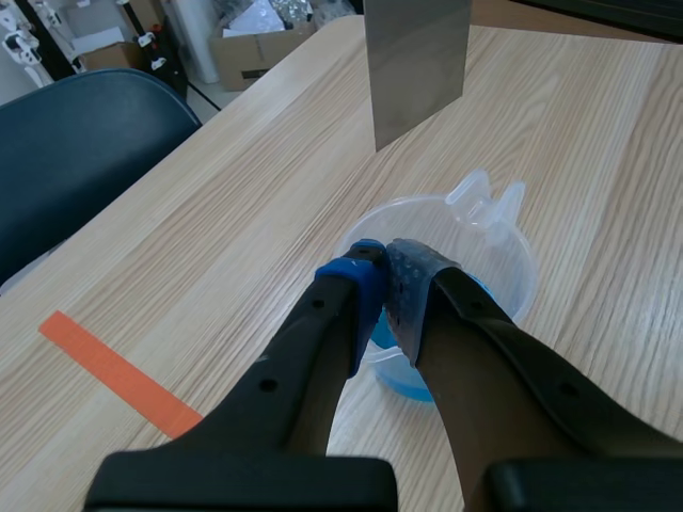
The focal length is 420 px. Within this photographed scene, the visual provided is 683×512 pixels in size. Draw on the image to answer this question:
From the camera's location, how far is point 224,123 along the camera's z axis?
462mm

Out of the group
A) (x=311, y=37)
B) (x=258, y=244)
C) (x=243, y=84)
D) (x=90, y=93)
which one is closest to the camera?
(x=258, y=244)

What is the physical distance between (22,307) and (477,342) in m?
0.39

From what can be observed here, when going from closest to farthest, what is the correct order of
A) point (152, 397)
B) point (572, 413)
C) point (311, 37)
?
1. point (572, 413)
2. point (152, 397)
3. point (311, 37)

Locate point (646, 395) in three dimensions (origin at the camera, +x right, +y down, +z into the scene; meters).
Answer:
(0.164, 0.072, 0.226)

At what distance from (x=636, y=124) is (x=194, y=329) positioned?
1.317 ft

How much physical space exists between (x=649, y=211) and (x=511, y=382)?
304 mm

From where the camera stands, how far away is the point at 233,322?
0.976 feet

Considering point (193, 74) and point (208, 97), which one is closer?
point (208, 97)

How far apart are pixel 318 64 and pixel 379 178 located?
9.11 inches

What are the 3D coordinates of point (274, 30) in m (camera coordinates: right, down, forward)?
(-0.305, -1.010, 1.801)

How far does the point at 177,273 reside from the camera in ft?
1.10

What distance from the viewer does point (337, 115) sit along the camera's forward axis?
17.22 inches

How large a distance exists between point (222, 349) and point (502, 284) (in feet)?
0.60

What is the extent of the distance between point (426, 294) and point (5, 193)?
47.4cm

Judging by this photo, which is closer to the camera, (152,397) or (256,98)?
(152,397)

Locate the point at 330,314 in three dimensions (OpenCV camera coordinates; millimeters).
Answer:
(-3, 11, 88)

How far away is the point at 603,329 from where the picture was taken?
0.827 feet

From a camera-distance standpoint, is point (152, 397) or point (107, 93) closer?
point (152, 397)

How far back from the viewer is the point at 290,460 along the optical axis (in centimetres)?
4.8

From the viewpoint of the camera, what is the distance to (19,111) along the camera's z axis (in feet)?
1.36

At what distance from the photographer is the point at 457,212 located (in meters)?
0.22

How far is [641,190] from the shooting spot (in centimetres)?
31.4
